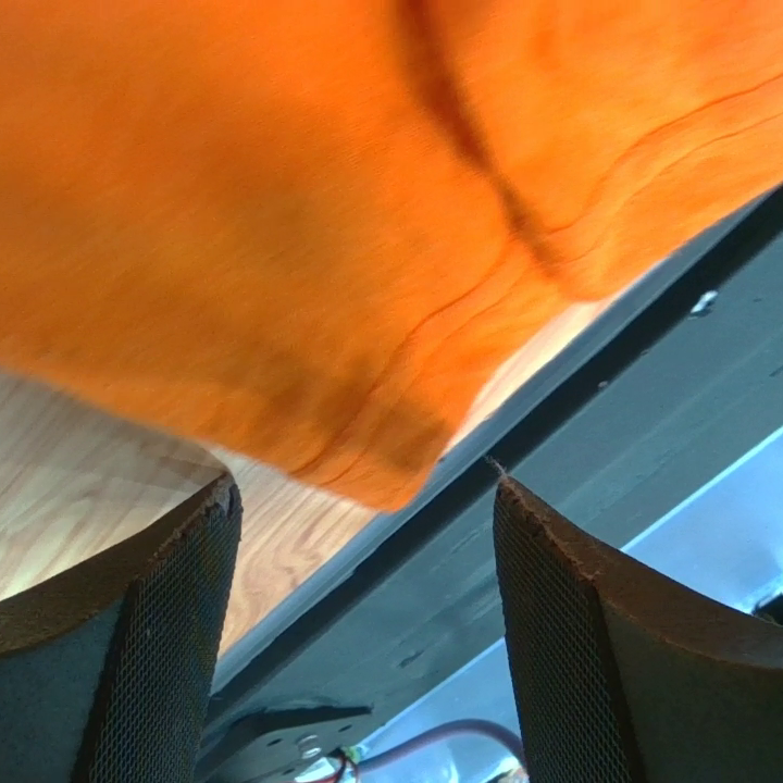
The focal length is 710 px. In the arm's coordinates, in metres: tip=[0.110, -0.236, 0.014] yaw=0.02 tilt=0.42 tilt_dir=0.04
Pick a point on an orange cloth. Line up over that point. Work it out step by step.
Orange cloth: at (241, 213)
Going straight down, the gripper lands at: (362, 488)
Offset right in the picture ≈ -0.016 m
Offset up in the picture ≈ 0.071 m
Picture right, in the arm's axes = (cos(yaw), sin(yaw)) = (cos(0.02), sin(0.02)) = (1.000, 0.020)
Picture up, in the arm's axes = (-sin(yaw), cos(yaw)) = (-0.020, 1.000)
Move = offset right × picture right + offset up × picture up = -0.016 × (1.000, 0.020) + 0.071 × (-0.020, 1.000) = (-0.017, 0.071) m
Goal = tip + move = (0.110, -0.236) + (-0.017, 0.071) = (0.093, -0.165) m
Length of the move = √((-0.017)² + 0.071²) = 0.073 m
Lined up to begin with (within 0.02 m)? 0.073 ≥ 0.02, so no
